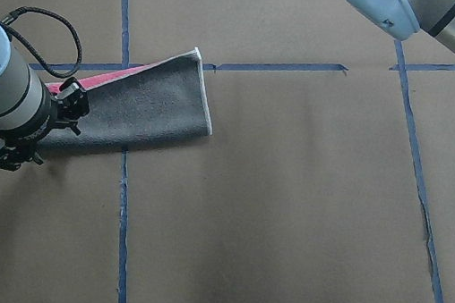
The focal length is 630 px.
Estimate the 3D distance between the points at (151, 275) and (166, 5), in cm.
40.2
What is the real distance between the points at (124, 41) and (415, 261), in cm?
49.2
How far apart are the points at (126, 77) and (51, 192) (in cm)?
19.1
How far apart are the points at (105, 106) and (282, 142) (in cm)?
24.8
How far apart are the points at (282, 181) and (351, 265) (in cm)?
13.7
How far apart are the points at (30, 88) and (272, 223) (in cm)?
38.1
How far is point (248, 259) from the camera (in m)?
0.80
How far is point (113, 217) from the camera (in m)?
0.82
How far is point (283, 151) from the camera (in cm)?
85.4
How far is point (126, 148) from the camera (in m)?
0.85
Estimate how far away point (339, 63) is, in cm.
90.0
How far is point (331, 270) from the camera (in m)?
0.80
